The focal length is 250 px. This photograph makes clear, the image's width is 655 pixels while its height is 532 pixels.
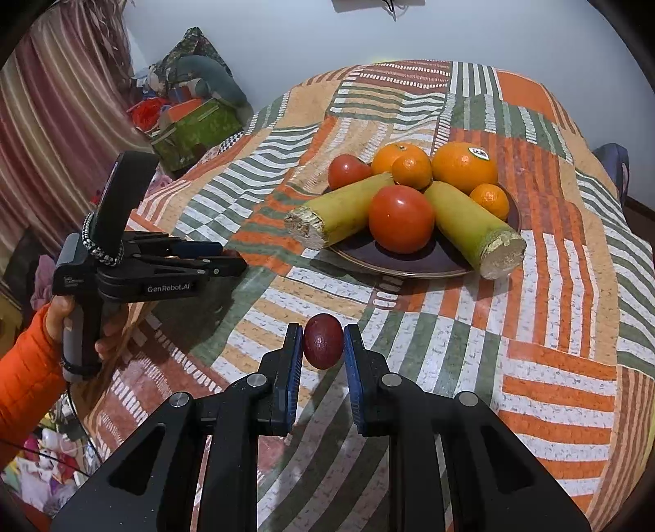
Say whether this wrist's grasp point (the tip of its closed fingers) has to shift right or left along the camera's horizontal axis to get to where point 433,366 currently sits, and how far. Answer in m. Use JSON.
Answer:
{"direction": "right", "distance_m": 0.067}

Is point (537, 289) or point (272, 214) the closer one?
point (537, 289)

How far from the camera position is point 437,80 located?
0.347 meters

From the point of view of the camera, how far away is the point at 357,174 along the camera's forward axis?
8.81 inches

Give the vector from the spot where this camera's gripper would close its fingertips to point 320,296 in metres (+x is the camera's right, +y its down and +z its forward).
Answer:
(-0.001, -0.017, 0.070)

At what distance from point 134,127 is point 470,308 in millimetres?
1902

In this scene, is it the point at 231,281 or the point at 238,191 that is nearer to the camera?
the point at 231,281

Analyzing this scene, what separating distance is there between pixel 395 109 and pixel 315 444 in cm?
44.9

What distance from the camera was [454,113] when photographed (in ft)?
0.927

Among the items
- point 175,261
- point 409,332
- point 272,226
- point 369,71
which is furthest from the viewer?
point 369,71

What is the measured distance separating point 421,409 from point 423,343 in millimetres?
90

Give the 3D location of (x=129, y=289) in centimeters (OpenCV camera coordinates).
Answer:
(-12.2, 1.2, 12.9)

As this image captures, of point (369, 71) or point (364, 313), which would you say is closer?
point (364, 313)

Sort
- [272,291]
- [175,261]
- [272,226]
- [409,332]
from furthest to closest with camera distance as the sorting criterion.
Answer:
[272,226] > [272,291] > [175,261] > [409,332]

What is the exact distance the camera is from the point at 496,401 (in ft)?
0.350

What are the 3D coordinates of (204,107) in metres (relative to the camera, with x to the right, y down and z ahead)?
(-0.683, -0.970, 1.149)

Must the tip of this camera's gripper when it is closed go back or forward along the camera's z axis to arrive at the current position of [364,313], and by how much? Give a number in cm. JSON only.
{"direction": "forward", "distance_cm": 5.0}

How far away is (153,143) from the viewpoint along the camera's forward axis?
1.207 metres

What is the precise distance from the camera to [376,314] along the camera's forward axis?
176mm

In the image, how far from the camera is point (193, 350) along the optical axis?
0.192m

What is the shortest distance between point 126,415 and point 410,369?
0.797 feet

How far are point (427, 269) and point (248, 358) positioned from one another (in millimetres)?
143

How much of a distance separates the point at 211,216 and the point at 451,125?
36.3 centimetres

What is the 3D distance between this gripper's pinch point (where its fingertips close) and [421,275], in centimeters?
7.5

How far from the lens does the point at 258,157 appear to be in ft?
1.273

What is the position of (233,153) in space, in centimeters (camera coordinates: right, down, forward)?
(-16.9, -23.1, 43.7)

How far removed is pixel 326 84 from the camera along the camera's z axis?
15.77 inches
